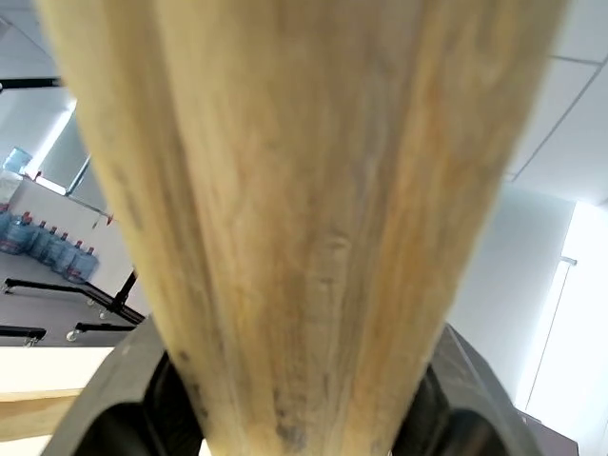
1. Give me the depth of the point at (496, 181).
1.8 inches.
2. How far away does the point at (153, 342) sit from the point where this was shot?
2.5 inches.
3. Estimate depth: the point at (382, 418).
2.4 inches.
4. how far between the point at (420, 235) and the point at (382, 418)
1.6 inches.
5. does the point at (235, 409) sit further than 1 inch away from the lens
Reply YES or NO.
YES.
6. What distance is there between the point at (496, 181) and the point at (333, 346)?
1.6 inches.
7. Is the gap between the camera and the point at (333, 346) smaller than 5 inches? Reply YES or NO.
YES.
